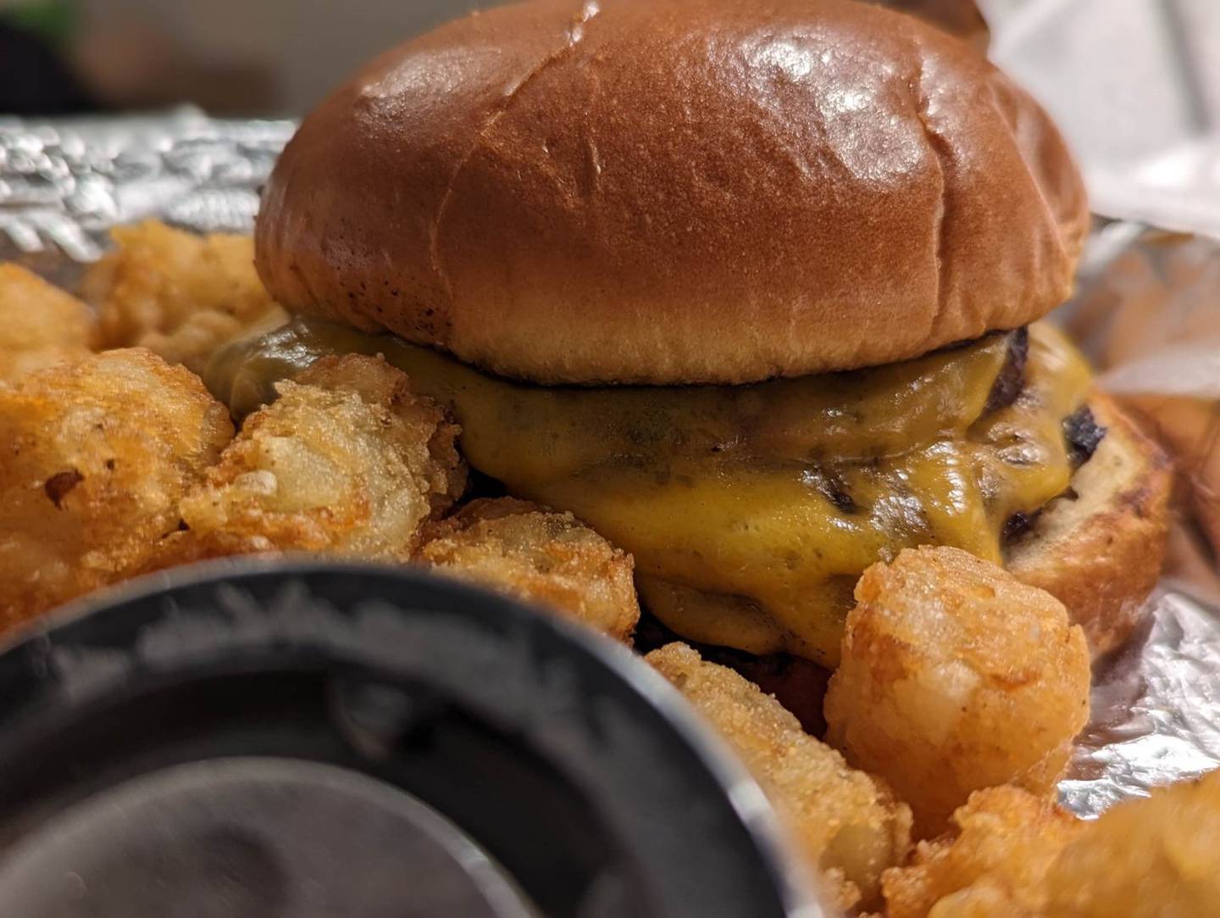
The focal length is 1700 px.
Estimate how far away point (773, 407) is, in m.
0.20
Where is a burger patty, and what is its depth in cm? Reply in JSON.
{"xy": [757, 465], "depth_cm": 19.4}
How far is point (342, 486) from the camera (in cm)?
18.0
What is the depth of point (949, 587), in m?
0.18
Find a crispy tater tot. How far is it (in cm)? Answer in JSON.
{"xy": [326, 471], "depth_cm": 18.0}
